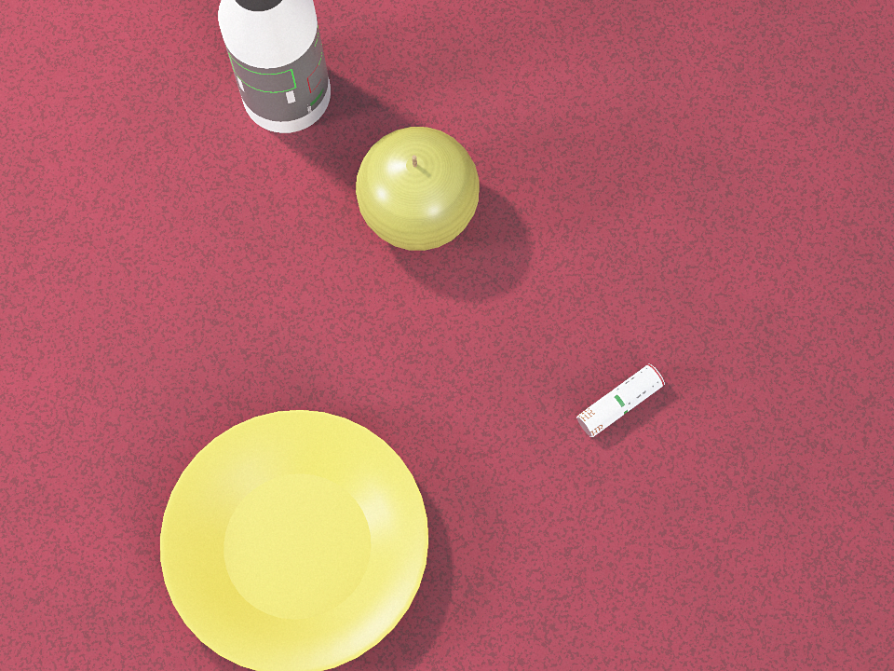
From where this photo was taken, how far away is the battery at (620,400), in m?
Answer: 0.961 m
From where this photo was taken, how far away is pixel (328,642), in m?
Answer: 0.924 m
From where this photo was taken, how far away is the plate at (293,541), in m?
Answer: 0.951 m
From where this photo was taken, how far away is pixel (557,457), in m?
Answer: 0.966 m
From where this photo was taken, how far away is pixel (836,314), in m?
Answer: 0.988 m
From where this photo was taken, how far away is pixel (325,97), in m?
Answer: 1.028 m
What distance is pixel (209,617) from the camera at, in m?
Answer: 0.928 m
Checking: how far is pixel (182,598) from my camera right now, in m?
Answer: 0.929 m
